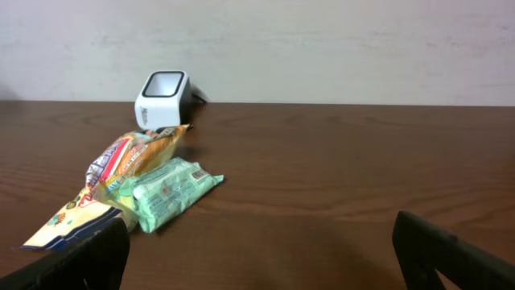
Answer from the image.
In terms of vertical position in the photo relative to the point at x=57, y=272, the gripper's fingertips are further up.
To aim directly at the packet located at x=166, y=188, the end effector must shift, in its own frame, down.
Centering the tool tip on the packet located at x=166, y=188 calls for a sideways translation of 10.7 centimetres left.
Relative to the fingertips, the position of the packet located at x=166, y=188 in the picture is higher.
